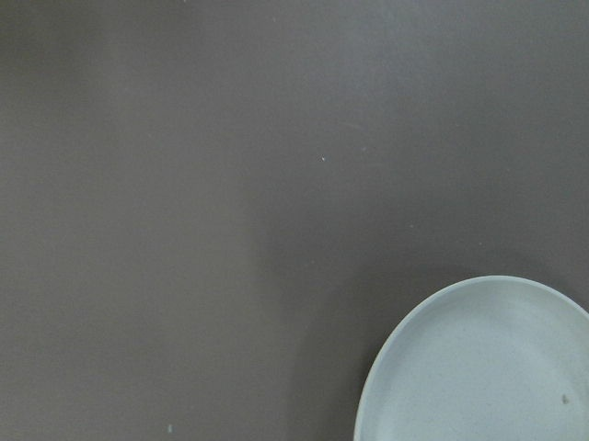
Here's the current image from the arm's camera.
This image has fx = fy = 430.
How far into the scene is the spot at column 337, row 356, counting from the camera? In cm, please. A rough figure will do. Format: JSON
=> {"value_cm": 25}
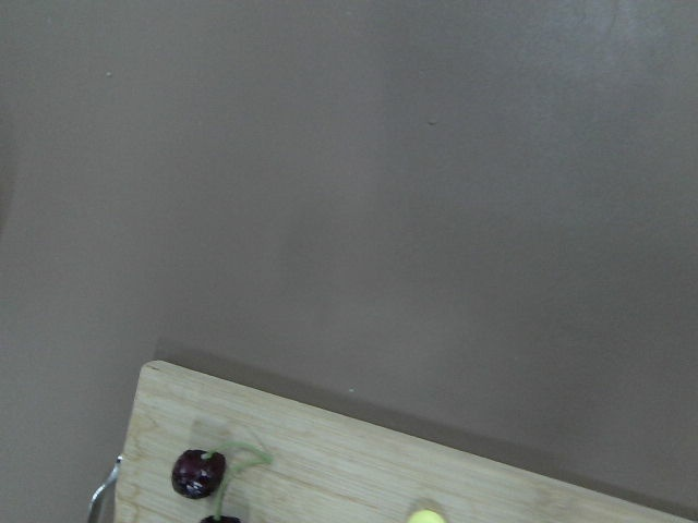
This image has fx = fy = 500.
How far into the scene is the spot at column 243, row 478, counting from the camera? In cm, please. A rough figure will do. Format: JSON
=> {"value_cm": 29}
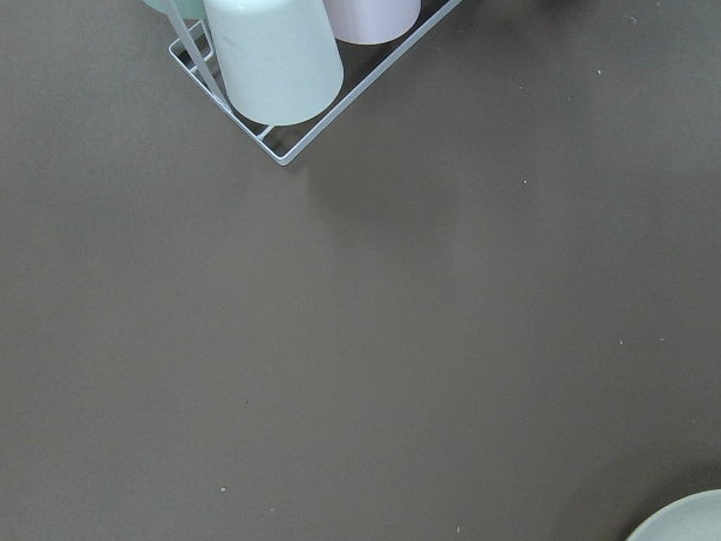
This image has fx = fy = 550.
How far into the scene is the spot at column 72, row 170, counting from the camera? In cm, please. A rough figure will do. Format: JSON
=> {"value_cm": 43}
